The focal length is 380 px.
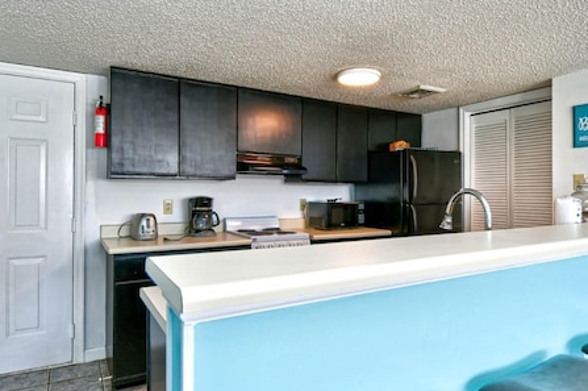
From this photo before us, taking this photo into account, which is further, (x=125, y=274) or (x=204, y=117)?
(x=204, y=117)

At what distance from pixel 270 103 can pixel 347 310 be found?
105 inches

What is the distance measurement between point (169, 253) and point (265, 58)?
146 centimetres

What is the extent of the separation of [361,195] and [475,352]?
2969 mm

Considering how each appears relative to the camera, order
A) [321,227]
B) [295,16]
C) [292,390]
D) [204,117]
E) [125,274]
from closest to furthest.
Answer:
[292,390] < [295,16] < [125,274] < [204,117] < [321,227]

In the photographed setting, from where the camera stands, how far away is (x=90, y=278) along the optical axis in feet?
9.57

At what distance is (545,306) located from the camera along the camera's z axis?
1425 millimetres

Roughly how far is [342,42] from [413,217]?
1964mm

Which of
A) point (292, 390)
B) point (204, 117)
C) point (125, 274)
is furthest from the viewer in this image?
point (204, 117)

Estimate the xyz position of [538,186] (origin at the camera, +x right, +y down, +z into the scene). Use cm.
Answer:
(209, -8, 330)

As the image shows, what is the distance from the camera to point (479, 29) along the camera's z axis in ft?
6.66

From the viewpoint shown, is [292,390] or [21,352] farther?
[21,352]

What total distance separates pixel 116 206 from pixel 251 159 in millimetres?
1136

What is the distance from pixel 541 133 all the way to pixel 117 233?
359 centimetres

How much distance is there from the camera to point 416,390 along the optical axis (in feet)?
3.54

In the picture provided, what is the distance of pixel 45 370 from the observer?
2.73 metres

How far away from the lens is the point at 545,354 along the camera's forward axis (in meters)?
1.44

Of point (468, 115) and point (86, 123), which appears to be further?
point (468, 115)

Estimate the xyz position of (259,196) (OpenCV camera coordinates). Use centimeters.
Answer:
(-32, 1, 360)

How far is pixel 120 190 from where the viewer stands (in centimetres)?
300

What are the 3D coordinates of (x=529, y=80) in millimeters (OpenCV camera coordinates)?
(1829, -892, 2974)

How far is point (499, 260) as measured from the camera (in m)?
1.07

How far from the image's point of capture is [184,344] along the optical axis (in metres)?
0.72
